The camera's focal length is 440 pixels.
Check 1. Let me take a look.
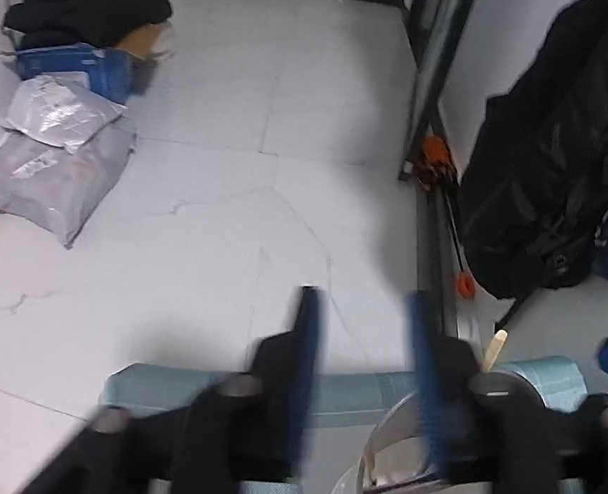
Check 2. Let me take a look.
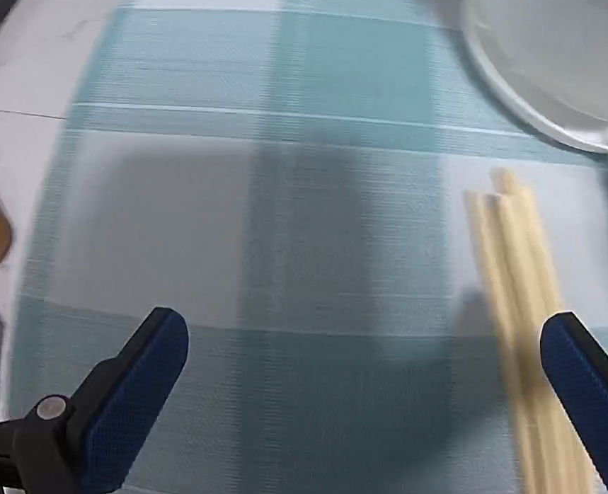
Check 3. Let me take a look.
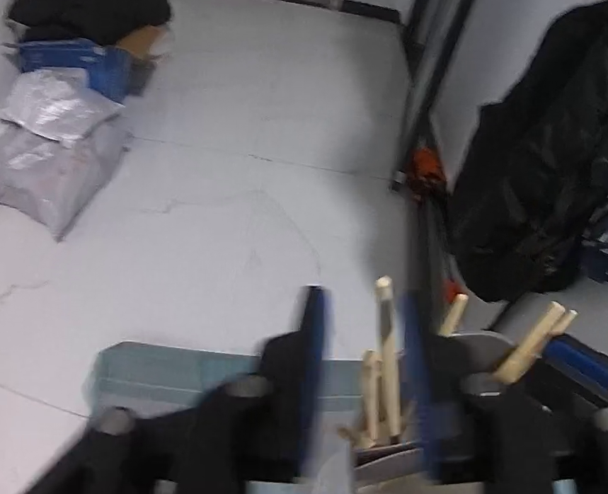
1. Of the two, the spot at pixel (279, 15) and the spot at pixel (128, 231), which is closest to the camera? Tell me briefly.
the spot at pixel (128, 231)
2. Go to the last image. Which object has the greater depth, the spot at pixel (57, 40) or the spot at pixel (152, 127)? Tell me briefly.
The spot at pixel (152, 127).
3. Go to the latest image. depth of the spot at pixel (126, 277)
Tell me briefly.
87.2 cm or so.
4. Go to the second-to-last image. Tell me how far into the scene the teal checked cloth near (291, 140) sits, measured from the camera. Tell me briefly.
Roughly 15.8 cm.
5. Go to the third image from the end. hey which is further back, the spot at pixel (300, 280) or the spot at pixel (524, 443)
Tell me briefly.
I'd go with the spot at pixel (300, 280).
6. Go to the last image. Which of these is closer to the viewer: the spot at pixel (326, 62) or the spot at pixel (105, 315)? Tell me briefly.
The spot at pixel (105, 315) sits closer.
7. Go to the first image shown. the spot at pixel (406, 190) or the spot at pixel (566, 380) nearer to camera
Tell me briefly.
The spot at pixel (566, 380) is nearer the lens.
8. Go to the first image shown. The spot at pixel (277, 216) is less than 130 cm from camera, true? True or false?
true
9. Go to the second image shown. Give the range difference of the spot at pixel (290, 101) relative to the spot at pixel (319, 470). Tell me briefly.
It's 3.7 cm farther away.
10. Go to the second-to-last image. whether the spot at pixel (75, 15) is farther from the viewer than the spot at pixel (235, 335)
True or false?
true
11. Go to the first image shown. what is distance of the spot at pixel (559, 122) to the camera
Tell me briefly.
The camera is 38.5 cm from the spot at pixel (559, 122).
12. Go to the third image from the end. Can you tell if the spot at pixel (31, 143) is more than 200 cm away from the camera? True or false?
false
